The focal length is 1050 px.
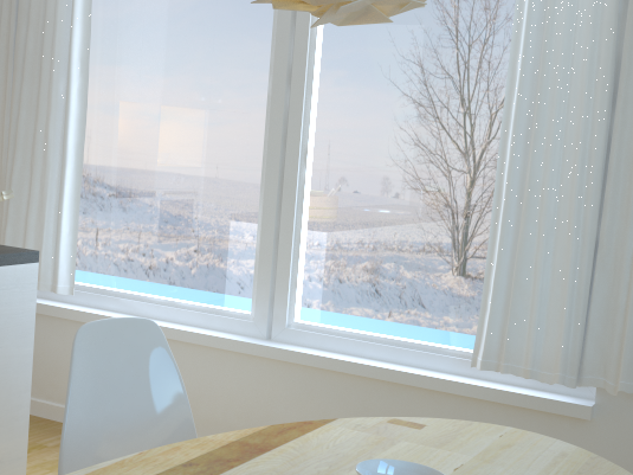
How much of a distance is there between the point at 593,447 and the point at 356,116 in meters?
1.54

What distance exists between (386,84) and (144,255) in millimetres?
1376

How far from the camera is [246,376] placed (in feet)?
14.4

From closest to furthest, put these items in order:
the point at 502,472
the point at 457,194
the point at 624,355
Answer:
the point at 502,472, the point at 624,355, the point at 457,194

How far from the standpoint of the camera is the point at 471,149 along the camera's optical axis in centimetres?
400

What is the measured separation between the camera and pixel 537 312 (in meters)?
3.70

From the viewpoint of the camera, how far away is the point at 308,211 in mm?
4331

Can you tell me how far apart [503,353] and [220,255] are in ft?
4.49

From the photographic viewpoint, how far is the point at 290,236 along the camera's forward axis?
4.34 m

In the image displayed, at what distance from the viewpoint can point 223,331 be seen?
177 inches

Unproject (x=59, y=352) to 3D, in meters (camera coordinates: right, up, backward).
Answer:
(-1.19, -0.53, -4.84)

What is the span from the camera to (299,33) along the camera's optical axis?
427 cm

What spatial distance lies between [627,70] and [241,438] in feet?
6.58

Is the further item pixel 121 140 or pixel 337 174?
pixel 121 140

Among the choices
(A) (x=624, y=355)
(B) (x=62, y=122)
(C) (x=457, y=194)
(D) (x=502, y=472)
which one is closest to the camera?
(D) (x=502, y=472)

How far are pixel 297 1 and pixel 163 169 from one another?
10.1 ft

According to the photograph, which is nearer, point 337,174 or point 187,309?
point 337,174

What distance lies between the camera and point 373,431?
2492 mm

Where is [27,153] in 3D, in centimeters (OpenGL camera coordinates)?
(-132, 38, -474)

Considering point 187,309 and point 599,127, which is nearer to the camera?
point 599,127

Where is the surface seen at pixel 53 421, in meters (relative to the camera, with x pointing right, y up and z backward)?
(-1.22, -0.85, -4.86)

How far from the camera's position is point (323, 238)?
4.30 meters

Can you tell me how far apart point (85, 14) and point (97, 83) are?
12.6 inches
